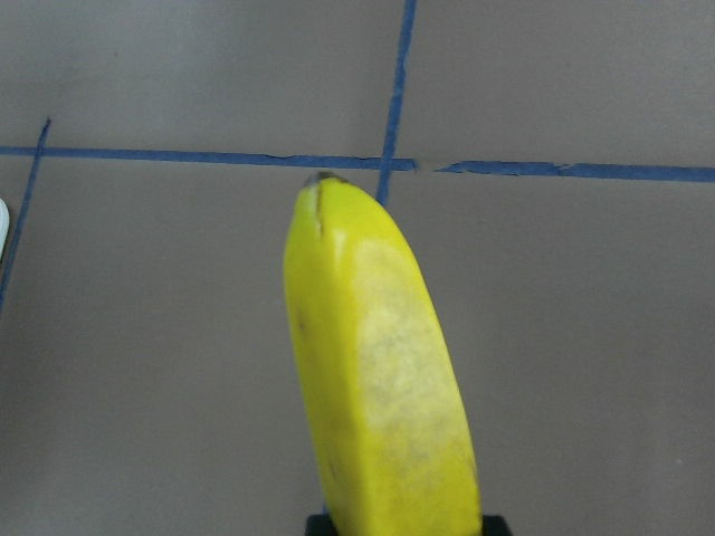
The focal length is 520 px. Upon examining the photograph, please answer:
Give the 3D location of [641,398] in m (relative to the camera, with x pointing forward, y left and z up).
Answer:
(0.321, -0.176, -0.082)

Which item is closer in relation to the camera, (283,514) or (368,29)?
(283,514)

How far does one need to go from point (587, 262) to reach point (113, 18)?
538mm

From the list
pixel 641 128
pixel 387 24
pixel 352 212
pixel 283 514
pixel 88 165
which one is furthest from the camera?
pixel 88 165

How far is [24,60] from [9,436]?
41.9cm

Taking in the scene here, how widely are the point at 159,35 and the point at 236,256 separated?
0.26 metres

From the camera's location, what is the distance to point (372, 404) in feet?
0.38

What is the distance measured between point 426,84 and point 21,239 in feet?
1.46

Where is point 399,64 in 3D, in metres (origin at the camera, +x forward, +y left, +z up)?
(0.424, -0.033, 0.166)

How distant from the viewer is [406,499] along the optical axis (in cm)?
11.5

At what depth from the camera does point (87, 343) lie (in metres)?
0.48

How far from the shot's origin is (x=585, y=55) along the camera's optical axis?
1.220 ft

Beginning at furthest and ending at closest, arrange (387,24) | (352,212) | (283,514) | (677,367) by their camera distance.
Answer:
(387,24) > (283,514) > (677,367) > (352,212)

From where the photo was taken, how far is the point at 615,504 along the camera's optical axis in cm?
31.5

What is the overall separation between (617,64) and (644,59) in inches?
0.67

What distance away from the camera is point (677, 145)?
0.34 metres

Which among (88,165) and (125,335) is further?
(88,165)

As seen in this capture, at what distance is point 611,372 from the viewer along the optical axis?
329mm

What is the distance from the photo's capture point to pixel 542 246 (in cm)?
35.8

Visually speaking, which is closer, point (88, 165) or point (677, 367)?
point (677, 367)

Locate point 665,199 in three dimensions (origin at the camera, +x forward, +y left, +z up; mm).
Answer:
(337, -200, 44)

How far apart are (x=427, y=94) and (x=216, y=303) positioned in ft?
0.81

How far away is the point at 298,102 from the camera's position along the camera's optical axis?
1.480ft
